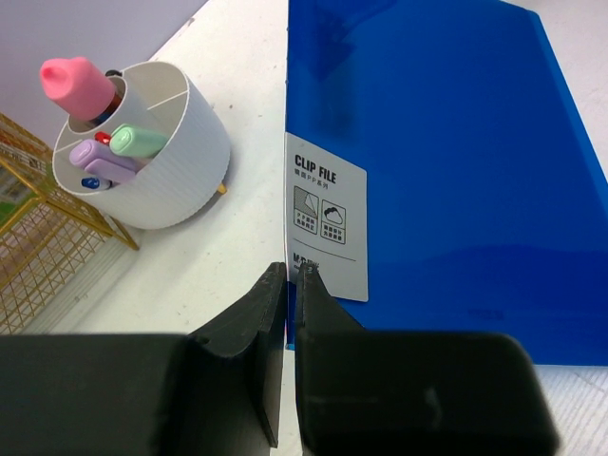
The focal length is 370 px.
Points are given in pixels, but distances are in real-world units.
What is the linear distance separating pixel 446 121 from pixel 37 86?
1.615 ft

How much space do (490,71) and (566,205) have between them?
0.119m

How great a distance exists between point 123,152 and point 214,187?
0.344 ft

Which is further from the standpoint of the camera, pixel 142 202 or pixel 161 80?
pixel 161 80

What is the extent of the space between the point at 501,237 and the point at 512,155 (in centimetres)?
7.0

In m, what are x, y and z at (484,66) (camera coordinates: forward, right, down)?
(0.287, 0.139, -0.130)

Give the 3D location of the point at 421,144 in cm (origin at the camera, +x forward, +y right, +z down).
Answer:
(23.1, 7.2, -5.5)

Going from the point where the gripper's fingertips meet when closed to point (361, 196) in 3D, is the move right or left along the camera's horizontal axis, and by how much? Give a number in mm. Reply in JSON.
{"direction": "right", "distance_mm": 34}

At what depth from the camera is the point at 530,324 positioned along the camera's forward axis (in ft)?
0.685

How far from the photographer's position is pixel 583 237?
0.774 ft

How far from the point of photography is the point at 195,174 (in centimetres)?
33.1

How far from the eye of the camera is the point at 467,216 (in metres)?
0.221

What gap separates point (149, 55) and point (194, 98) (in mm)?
283

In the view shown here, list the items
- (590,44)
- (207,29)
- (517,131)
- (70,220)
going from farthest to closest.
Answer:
(207,29), (70,220), (590,44), (517,131)

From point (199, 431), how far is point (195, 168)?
303 millimetres

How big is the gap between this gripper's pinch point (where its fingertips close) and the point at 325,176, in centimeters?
5.5

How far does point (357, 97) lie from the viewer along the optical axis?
0.225 m

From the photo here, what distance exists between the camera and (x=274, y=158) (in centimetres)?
37.3

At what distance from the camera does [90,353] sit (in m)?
0.033

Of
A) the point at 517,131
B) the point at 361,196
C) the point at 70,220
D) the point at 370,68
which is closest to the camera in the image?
the point at 361,196

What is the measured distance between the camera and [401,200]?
0.206 m

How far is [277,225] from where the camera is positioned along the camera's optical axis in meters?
0.336

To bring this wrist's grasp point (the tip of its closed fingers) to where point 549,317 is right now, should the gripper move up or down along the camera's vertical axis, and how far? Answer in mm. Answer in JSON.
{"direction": "down", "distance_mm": 33}

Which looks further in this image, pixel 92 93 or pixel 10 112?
pixel 10 112

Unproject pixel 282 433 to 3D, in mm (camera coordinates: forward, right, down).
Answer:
(260, -17, 142)

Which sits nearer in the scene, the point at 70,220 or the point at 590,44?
the point at 590,44

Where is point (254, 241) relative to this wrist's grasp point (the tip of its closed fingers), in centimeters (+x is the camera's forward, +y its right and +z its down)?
(18.9, -4.2, -0.8)
